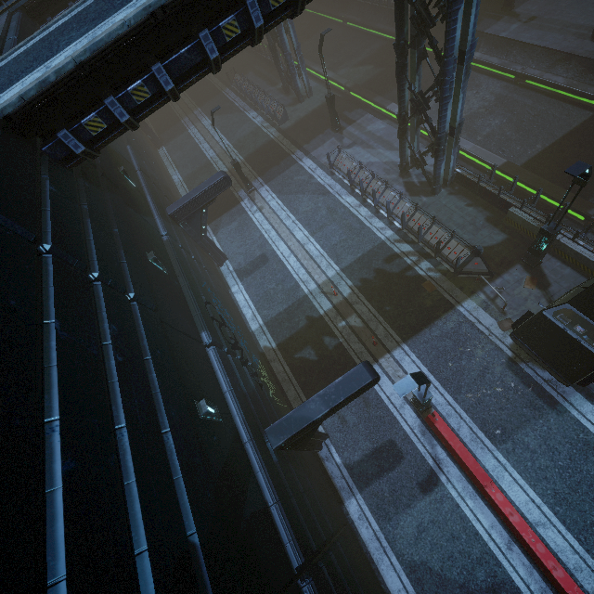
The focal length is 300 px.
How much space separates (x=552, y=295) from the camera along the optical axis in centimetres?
1218

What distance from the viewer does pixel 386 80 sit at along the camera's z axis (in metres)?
24.0

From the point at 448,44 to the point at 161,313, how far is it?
12.9 metres

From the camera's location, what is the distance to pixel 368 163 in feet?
62.0

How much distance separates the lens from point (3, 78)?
23.2ft

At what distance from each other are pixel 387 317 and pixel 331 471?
6.98 m

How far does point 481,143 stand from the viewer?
18156 millimetres

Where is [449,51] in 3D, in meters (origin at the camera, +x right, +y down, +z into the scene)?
(5.36, -8.62, 10.43)

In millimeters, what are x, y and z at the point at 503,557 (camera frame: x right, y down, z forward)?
(6481, 8170, 9320)

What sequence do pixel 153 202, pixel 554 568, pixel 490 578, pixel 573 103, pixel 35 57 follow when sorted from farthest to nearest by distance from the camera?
pixel 573 103
pixel 153 202
pixel 490 578
pixel 554 568
pixel 35 57

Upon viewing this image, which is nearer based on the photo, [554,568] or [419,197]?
[554,568]

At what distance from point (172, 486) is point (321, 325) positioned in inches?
439

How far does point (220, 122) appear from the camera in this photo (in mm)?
27266

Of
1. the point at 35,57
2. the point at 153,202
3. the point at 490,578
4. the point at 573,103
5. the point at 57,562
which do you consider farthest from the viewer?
the point at 573,103

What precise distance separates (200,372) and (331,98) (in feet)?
63.8

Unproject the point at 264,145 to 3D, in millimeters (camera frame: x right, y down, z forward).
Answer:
(-2527, -11975, 23438)

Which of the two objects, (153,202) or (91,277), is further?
(153,202)

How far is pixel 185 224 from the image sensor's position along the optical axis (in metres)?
15.6

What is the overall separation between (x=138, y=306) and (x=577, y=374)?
12.8 metres

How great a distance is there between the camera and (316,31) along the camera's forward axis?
31781 millimetres

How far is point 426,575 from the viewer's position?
9.68m

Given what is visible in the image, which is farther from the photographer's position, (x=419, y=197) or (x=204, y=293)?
(x=419, y=197)

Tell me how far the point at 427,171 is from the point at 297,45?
13764mm
